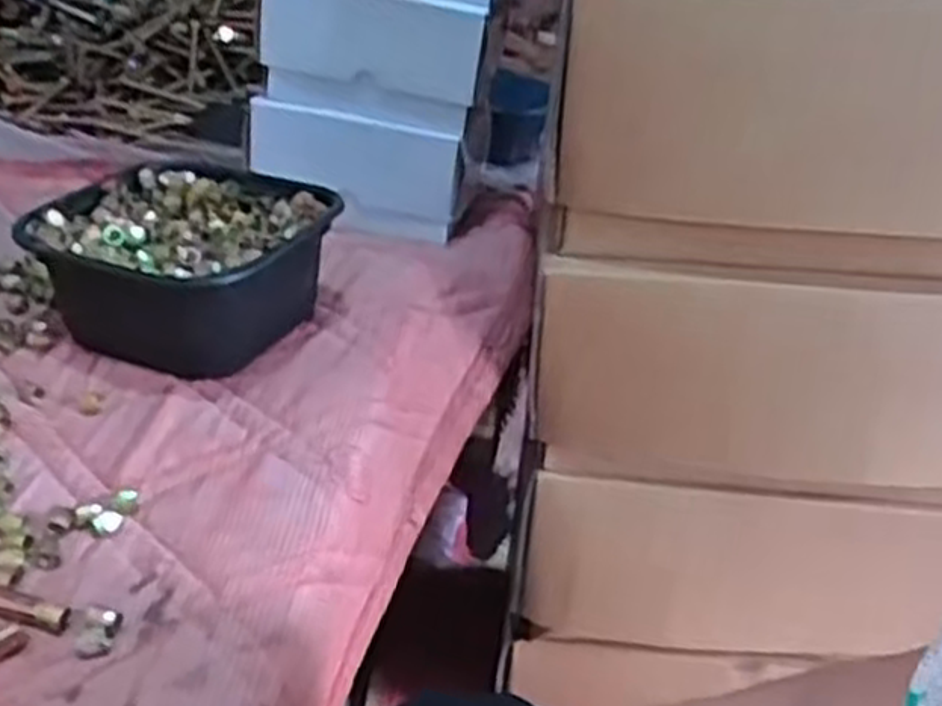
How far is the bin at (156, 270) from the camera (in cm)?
70.4
